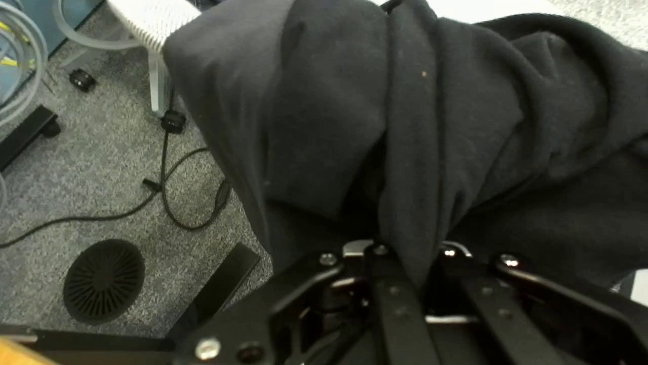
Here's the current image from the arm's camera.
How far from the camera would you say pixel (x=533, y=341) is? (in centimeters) 8 cm
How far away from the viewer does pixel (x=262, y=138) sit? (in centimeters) 14 cm
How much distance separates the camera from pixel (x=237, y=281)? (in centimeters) 94 cm
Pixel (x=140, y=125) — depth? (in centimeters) 117 cm
